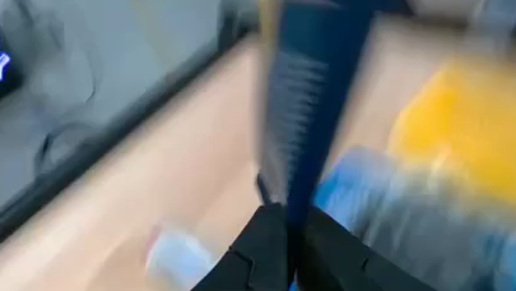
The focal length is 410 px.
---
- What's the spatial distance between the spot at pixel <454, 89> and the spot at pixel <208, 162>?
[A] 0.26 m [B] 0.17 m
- A
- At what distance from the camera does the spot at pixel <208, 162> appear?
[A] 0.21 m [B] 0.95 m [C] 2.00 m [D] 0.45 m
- D
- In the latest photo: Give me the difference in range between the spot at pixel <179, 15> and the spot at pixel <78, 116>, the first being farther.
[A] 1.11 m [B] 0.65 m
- B
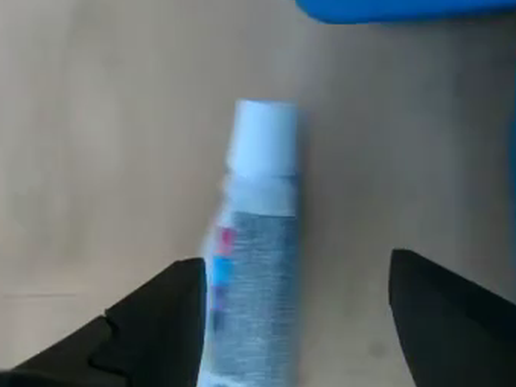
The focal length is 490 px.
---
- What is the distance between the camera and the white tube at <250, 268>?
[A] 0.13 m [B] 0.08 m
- A
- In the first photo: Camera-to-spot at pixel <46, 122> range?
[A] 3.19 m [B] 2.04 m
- B
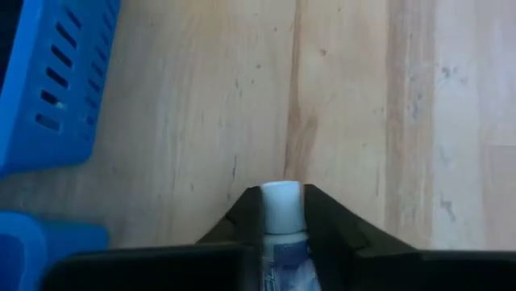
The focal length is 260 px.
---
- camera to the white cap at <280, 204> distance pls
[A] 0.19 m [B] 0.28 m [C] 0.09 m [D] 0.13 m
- C
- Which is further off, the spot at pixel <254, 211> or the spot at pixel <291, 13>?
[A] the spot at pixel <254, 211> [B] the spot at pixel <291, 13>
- B
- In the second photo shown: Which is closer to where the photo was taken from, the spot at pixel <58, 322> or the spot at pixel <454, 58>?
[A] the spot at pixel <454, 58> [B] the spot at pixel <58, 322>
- A
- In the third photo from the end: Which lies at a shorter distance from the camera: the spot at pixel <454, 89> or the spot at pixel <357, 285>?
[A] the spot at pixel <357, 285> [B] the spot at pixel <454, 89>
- A
